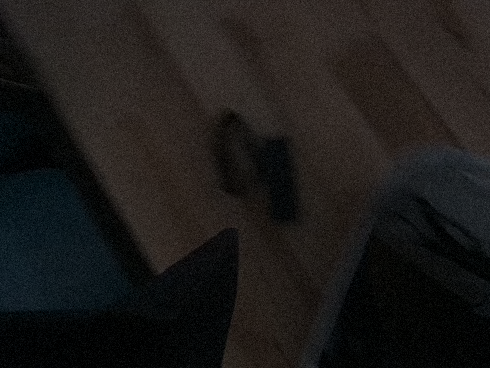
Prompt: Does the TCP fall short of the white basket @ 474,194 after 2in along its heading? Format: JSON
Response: {"estimate": true}

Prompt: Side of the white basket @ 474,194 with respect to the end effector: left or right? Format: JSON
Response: {"estimate": "right"}

